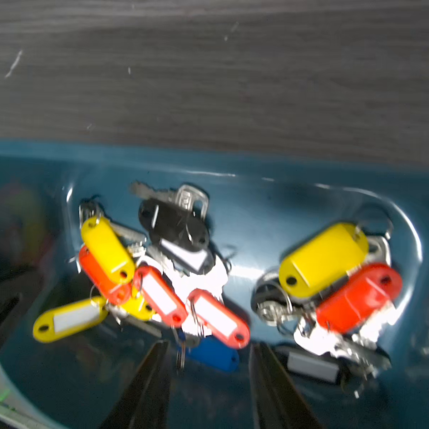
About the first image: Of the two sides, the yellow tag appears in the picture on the right.
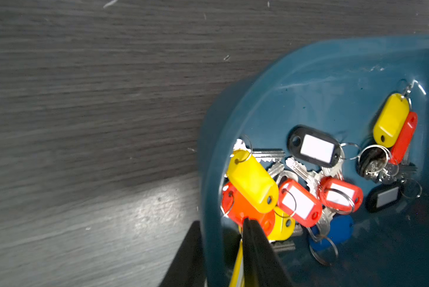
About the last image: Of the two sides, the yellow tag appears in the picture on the right.
